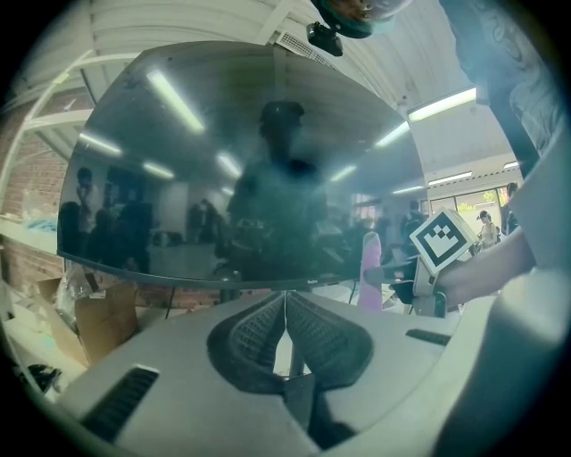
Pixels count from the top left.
Question: The surface at (x=363, y=300) is how far from the camera? Measure in m.
Answer: Roughly 0.241m.

Question: What is the distance between the camera and the cloth near (x=370, y=269)? Measure in m.
Answer: Estimated at 0.239m.

Question: What's the range from the camera to the surface at (x=368, y=288)? Measure in m.
Answer: That's 0.241m.

